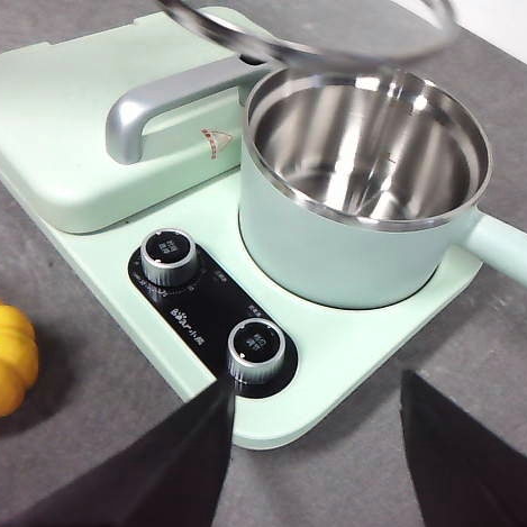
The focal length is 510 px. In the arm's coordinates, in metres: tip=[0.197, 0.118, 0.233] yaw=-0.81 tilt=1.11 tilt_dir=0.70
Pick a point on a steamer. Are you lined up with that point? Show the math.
Steamer: pixel (353, 242)
Where the gripper would land if lowered straight down: below the image
Gap right in the image ≈ 0.030 m
Gap up in the image ≈ 0.137 m
Image right, in the arm's axes = (cos(yaw), sin(yaw)) = (cos(-0.81), sin(-0.81)) = (0.689, -0.724)
Image up, in the arm's axes = (-sin(yaw), cos(yaw)) = (0.724, 0.689)
Move = gap right × image right + gap up × image up = 0.030 × (0.689, -0.724) + 0.137 × (0.724, 0.689) = (0.120, 0.073) m
New position = tip + move = (0.197, 0.118) + (0.120, 0.073) = (0.317, 0.191) m
Length of the move = √(0.120² + 0.073²) = 0.140 m
Lined up (within 0.02 m)? 0.140 ≥ 0.02, so no
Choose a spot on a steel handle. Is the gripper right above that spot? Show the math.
Steel handle: pixel (156, 107)
Where the gripper would land if lowered straight down: below the image
Gap right in the image ≈ -0.094 m
Gap up in the image ≈ 0.226 m
Image right, in the arm's axes = (cos(yaw), sin(yaw)) = (cos(-0.81), sin(-0.81)) = (0.689, -0.724)
Image up, in the arm's axes = (-sin(yaw), cos(yaw)) = (0.724, 0.689)
Move = gap right × image right + gap up × image up = -0.094 × (0.689, -0.724) + 0.226 × (0.724, 0.689) = (0.099, 0.224) m
New position = tip + move = (0.197, 0.118) + (0.099, 0.224) = (0.296, 0.342) m
Length of the move = √(0.099² + 0.224²) = 0.245 m
Lined up (within 0.02 m)? 0.245 ≥ 0.02, so no
